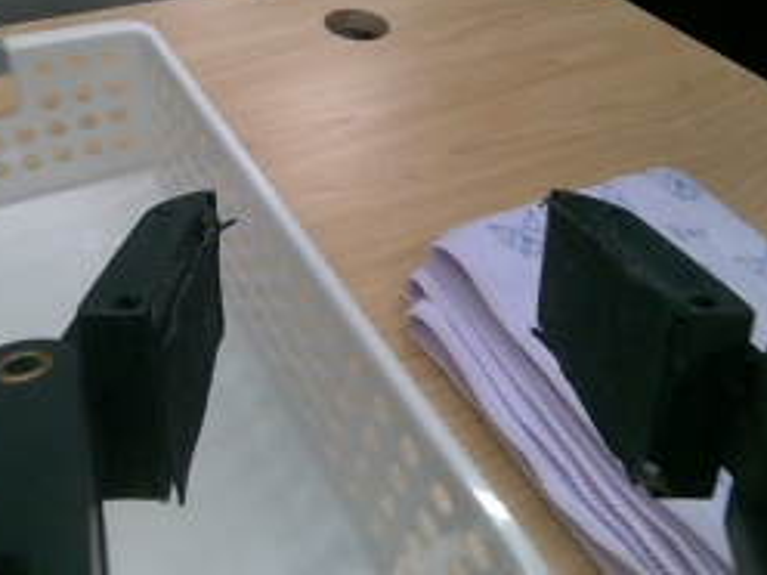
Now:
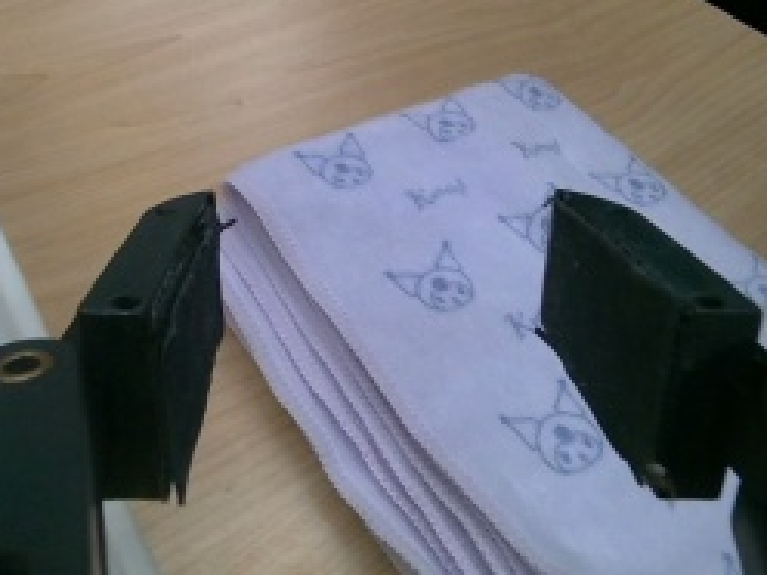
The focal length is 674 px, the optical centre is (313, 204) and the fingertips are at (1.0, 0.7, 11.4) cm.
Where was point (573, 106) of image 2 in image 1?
[712, 197]
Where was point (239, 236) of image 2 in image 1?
[444, 290]
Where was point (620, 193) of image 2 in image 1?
[762, 274]
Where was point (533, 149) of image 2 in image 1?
[685, 233]
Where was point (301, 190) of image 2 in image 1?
[499, 255]
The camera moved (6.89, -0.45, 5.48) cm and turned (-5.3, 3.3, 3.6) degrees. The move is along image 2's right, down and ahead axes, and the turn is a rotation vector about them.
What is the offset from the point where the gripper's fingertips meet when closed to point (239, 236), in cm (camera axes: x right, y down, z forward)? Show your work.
Same point in image 1: (444, 290)
Lens distortion: small
Without the rotation = (444, 290) rotated by (5.3, -3.3, -3.6) degrees = (406, 220)
Disparity in x = 406 - 239 = 167 px
Pixels from centre = 406 - 313 = 93 px
Depth = (focal length * move right - pixels from centre * move ahead) / disparity = (674 * 6.89 - 93 * 5.48) / 167 = (4643.86 - 509.64) / 167 = 4134.22 / 167 = 24.8 cm
Right of the camera = (x - centre x) * depth / focal length = (239 - 313) * 24.8 / 674 = -2.7 cm
Down from the camera = (y - centre y) * depth / focal length = (236 - 204) * 24.8 / 674 = 1.2 cm
From the fingertips = (right, down, depth) - fingertips = (-2.7, 1.2, 24.8) - (1.0, 0.7, 11.4) = (-3.7, 0.5, 13.4) cm
Between the fingers? no
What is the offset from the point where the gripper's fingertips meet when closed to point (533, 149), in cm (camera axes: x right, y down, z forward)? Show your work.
Same point in image 1: (685, 233)
Lens distortion: small
Without the rotation = (685, 233) rotated by (5.3, -3.3, -3.6) degrees = (636, 149)
Disparity in x = 636 - 533 = 103 px
Pixels from centre = 636 - 313 = 323 px
Depth = (focal length * move right - pixels from centre * move ahead) / disparity = (674 * 6.89 - 323 * 5.48) / 103 = (4643.86 - 1770.04) / 103 = 2873.82 / 103 = 27.9 cm
Right of the camera = (x - centre x) * depth / focal length = (533 - 313) * 27.9 / 674 = 9.1 cm
Down from the camera = (y - centre y) * depth / focal length = (149 - 204) * 27.9 / 674 = -2.3 cm
From the fingertips = (right, down, depth) - fingertips = (9.1, -2.3, 27.9) - (1.0, 0.7, 11.4) = (8.1, -3.0, 16.5) cm
Between the fingers? no
